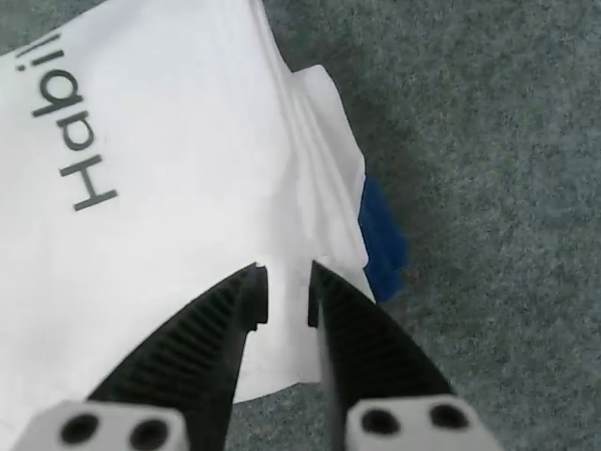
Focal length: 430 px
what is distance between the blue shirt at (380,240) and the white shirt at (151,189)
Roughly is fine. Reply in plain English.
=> I get 10 centimeters.
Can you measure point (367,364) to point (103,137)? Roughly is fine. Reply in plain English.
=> It's about 14 centimeters.
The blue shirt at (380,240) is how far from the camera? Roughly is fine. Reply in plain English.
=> The camera is 20 centimeters from the blue shirt at (380,240).
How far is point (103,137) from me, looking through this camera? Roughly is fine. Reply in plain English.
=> It's 17 centimeters away.
